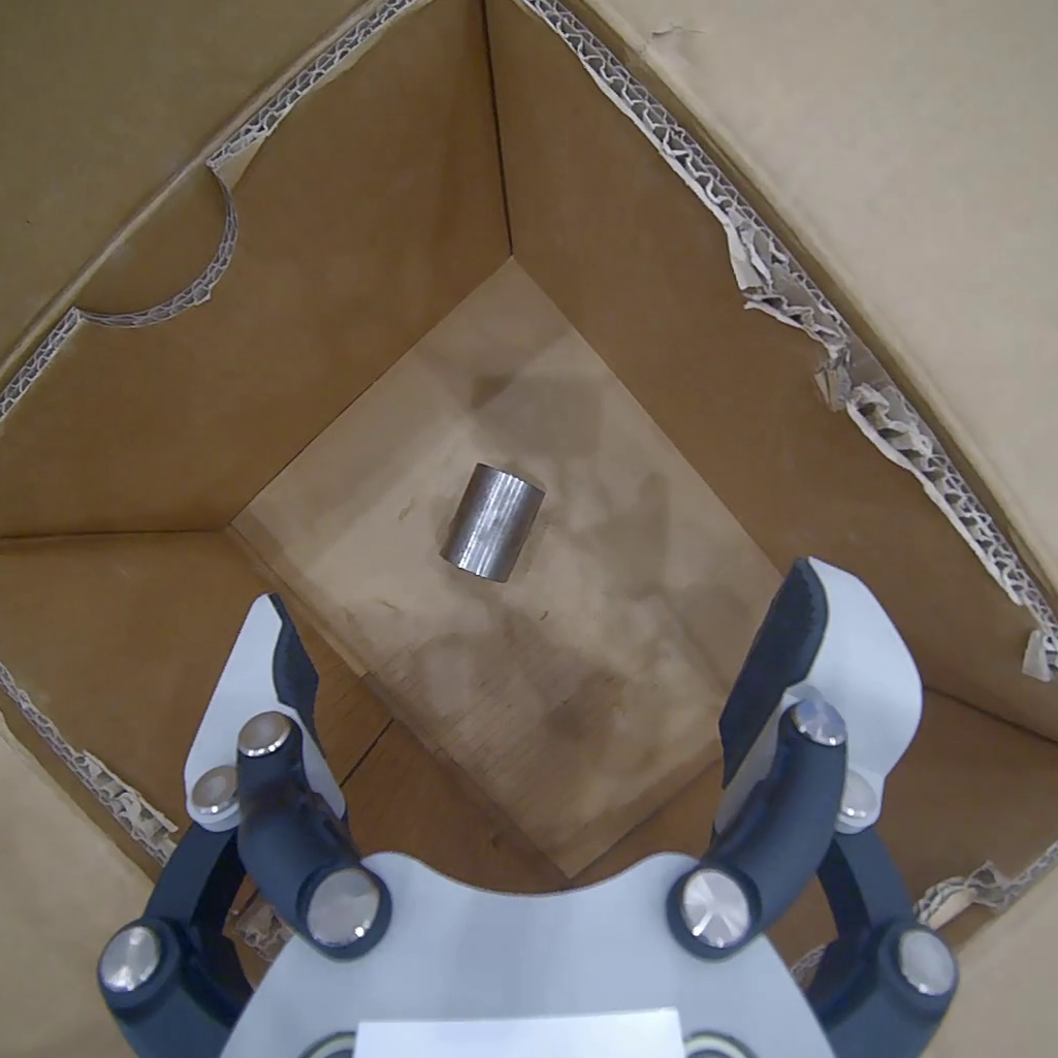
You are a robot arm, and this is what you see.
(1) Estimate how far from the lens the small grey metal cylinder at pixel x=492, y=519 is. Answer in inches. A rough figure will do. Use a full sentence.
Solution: The camera sees the small grey metal cylinder at pixel x=492, y=519 at a depth of 10 in.
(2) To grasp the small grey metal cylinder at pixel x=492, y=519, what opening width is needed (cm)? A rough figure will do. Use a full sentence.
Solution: The estimated width of the small grey metal cylinder at pixel x=492, y=519 is 4 cm.
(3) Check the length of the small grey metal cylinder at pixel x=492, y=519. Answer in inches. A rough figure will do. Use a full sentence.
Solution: The physical length of the small grey metal cylinder at pixel x=492, y=519 comes to roughly 2 in.
